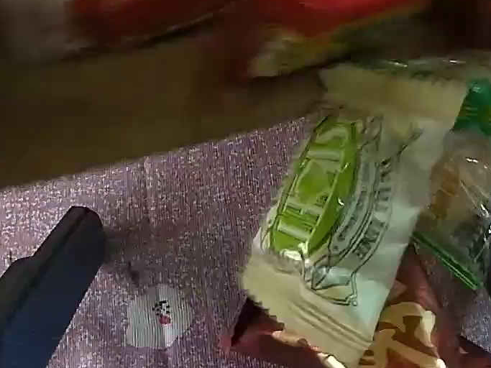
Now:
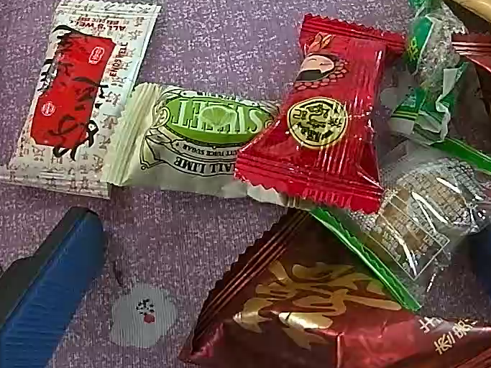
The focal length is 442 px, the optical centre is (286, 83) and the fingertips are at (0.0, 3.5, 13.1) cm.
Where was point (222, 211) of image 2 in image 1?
[241, 213]
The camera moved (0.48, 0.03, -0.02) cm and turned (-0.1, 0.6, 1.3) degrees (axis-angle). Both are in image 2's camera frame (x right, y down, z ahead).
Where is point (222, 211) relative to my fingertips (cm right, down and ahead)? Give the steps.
Same point in image 1: (241, 213)
Lens distortion: small
Corrected for the turn = (241, 213) rotated by (0.1, -0.6, -1.3) degrees = (239, 213)
Parallax in x = 239 - 222 = 17 px
Pixels from centre = 239 - 286 = -47 px
Depth = (focal length * move right - pixels from centre * move ahead) / parallax = (442 * 0.48 - (-47) * (-0.02)) / 17 = (212.16 - 0.94) / 17 = 211.22 / 17 = 12.4 cm
Right of the camera: about -1.9 cm
Down from the camera: about 3.7 cm
Offset = (right, down, depth) - fingertips = (-1.9, 3.7, 12.4) - (0.0, 3.5, 13.1) = (-1.9, 0.2, -0.7) cm
Would closing now pinch that exact spot? yes
